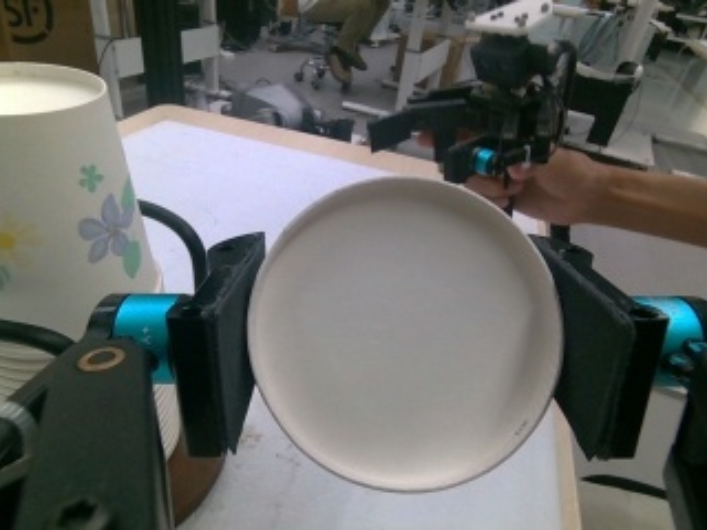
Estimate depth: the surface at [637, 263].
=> 159 cm
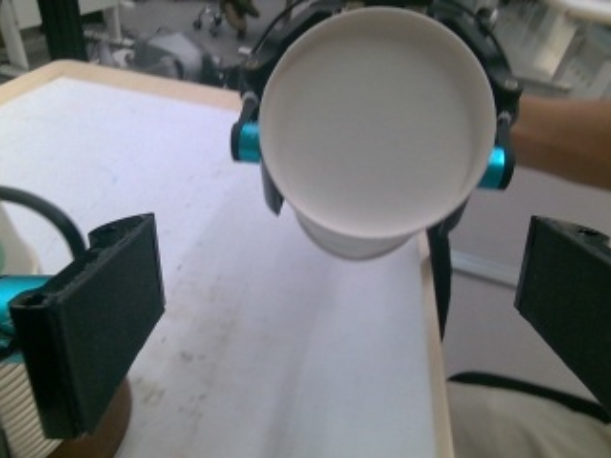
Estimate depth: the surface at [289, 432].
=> 24 cm
